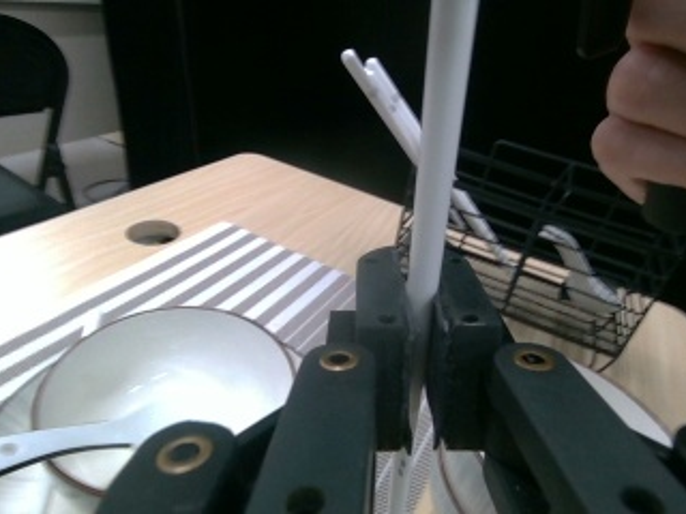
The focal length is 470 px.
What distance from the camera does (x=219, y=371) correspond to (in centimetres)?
26.7

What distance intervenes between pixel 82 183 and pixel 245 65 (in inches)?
33.03

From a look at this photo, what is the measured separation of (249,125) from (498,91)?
2.483 feet

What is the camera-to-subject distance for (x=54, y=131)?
90.0cm

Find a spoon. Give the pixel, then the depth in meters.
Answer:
[41,444], 0.182 meters

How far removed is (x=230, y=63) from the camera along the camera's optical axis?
52.57 inches

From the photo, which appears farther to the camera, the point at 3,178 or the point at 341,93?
the point at 341,93

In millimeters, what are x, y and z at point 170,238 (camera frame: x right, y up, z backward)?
(-169, 18, -465)

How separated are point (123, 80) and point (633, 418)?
141.6 cm

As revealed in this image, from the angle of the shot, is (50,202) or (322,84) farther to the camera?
(322,84)

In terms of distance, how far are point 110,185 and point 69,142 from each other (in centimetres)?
43.0

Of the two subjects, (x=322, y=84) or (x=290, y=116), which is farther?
(x=290, y=116)

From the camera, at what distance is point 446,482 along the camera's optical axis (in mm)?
209

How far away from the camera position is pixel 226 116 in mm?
1437

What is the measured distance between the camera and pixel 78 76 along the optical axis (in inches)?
70.70

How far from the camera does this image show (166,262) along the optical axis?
42.9cm

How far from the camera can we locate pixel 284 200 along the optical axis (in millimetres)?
571

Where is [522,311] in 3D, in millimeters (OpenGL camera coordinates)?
(168, -51, -429)
